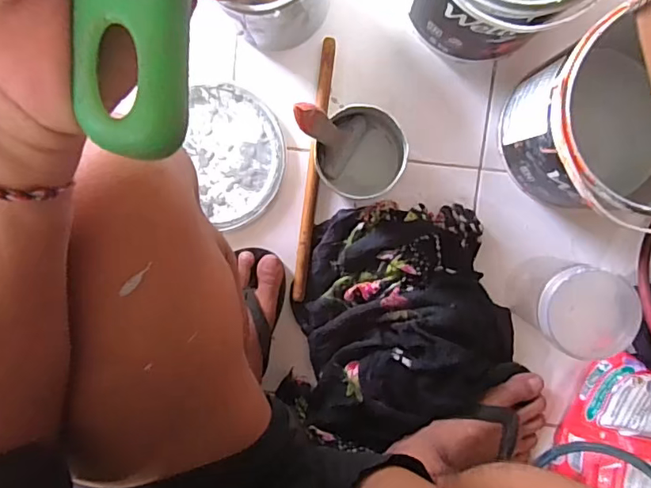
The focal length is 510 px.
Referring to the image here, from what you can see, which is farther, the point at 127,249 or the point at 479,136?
the point at 479,136

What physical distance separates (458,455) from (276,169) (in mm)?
376

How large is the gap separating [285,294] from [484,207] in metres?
0.26

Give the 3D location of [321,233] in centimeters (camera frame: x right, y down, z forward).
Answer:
(-0.5, -1.3, 60.5)

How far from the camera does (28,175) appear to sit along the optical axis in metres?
0.15

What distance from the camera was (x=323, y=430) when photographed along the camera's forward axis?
1.984 ft

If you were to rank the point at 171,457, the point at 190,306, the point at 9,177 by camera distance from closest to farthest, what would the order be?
the point at 9,177 → the point at 190,306 → the point at 171,457

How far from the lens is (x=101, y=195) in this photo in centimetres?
21.4

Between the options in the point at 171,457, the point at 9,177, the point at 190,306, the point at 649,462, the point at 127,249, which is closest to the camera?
the point at 9,177

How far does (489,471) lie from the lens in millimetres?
347

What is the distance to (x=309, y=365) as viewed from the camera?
620 mm

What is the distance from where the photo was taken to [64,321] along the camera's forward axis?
219 mm

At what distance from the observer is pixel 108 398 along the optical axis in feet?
0.86

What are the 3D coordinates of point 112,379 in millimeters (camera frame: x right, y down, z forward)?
(-107, 68, 255)

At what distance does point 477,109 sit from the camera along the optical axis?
0.60m

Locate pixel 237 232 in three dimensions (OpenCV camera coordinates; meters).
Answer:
(-0.106, -0.014, 0.607)

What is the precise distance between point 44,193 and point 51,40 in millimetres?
52

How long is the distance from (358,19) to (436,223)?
0.25 metres

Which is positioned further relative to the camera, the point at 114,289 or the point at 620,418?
the point at 620,418

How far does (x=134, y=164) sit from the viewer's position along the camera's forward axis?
220 mm

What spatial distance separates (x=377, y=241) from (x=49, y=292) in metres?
0.41

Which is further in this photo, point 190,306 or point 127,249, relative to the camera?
point 190,306

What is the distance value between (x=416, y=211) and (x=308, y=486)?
0.32m
